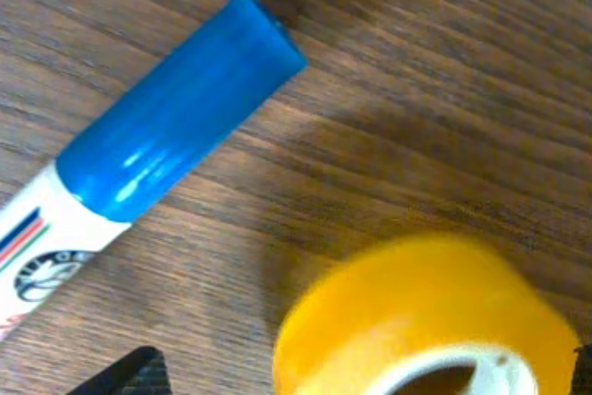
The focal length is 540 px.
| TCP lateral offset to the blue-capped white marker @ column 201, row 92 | Left by 1 in. |
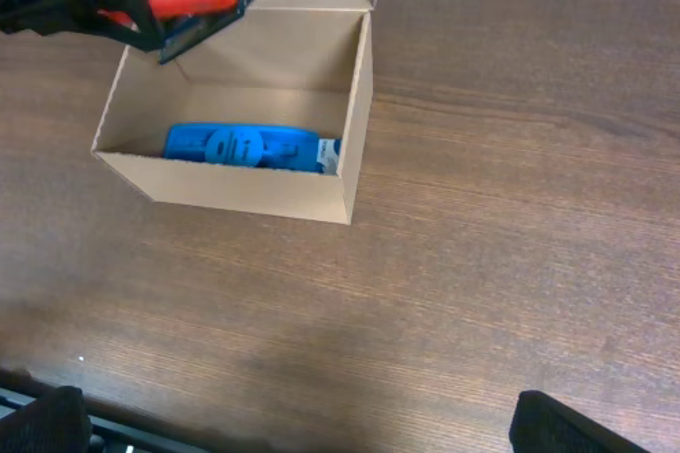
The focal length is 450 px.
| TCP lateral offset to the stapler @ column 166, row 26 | Left by 4 in. |
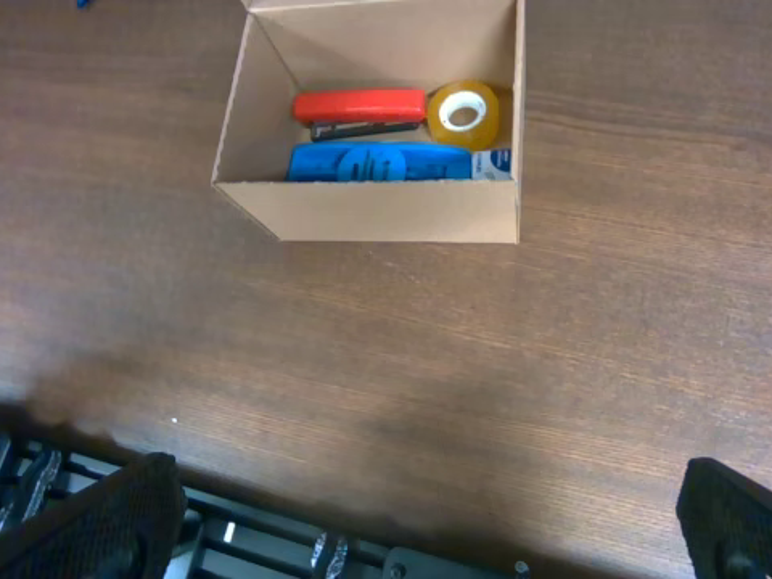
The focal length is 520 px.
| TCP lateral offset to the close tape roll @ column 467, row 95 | Right by 1 in. |
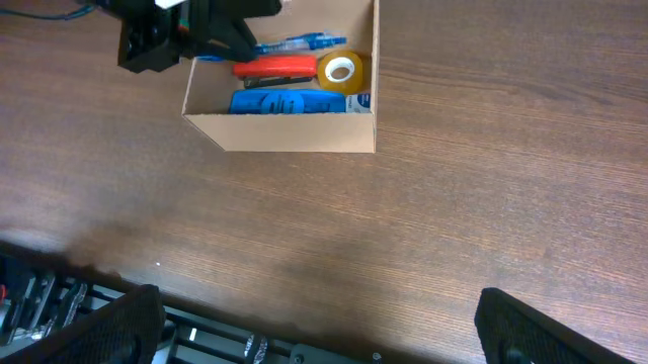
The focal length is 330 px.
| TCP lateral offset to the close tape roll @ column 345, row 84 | Right by 1 in. |
